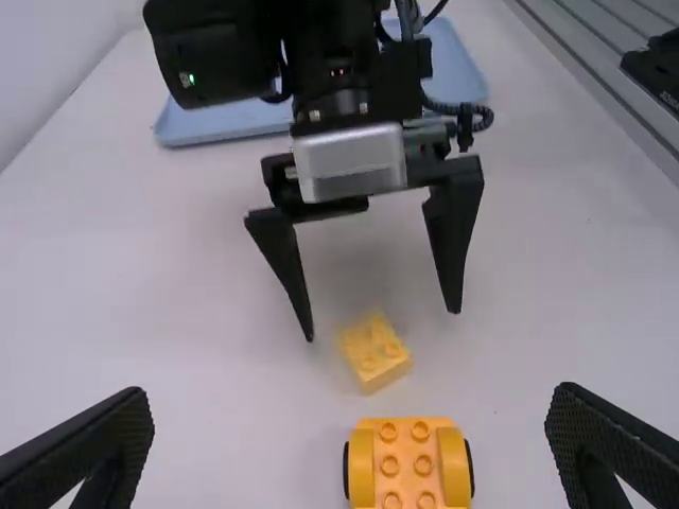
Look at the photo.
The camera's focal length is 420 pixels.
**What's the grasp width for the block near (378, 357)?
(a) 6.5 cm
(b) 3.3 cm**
b

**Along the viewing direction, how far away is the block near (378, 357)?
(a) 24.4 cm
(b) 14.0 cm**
a

